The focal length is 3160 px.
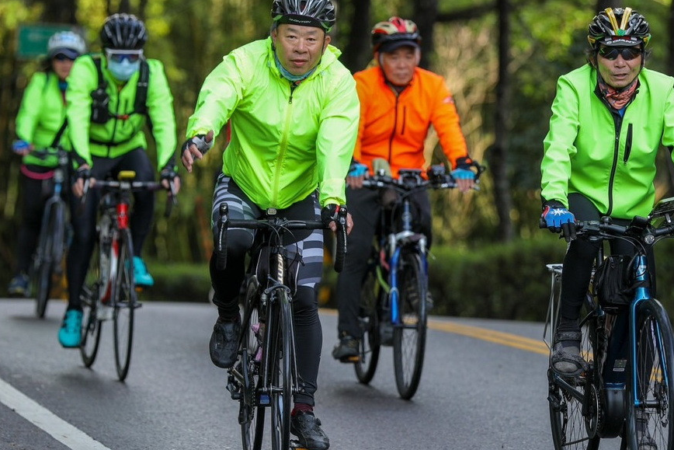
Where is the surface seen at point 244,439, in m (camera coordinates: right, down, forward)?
(-0.43, 0.98, 14.49)

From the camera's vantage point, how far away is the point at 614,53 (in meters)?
13.4

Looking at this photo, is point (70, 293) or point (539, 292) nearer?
point (70, 293)

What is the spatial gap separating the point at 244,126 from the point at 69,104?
20.4 feet

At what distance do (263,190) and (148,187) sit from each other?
6484 millimetres

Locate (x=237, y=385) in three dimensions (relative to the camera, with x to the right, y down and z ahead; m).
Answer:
(-0.45, 0.73, 14.40)

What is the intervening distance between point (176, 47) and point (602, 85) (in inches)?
2219

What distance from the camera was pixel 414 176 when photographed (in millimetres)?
19521

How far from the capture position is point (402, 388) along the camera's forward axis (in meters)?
19.0

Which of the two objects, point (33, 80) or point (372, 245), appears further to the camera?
point (33, 80)

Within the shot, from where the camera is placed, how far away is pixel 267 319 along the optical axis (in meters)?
13.6

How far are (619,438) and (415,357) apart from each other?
278cm

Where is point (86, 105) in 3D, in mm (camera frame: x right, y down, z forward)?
(-1627, -777, 20512)

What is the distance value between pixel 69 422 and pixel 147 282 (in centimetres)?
366

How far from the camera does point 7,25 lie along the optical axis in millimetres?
66602

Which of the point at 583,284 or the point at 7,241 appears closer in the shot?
the point at 583,284

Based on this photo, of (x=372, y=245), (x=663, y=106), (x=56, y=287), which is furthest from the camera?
(x=56, y=287)

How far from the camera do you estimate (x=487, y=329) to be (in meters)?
27.9

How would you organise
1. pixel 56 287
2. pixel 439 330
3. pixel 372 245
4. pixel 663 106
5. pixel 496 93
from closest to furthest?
pixel 663 106
pixel 372 245
pixel 439 330
pixel 56 287
pixel 496 93

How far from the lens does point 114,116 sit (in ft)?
69.2

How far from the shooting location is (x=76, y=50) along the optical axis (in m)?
26.8

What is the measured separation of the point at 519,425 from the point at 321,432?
3.75m

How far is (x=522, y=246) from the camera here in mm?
39873
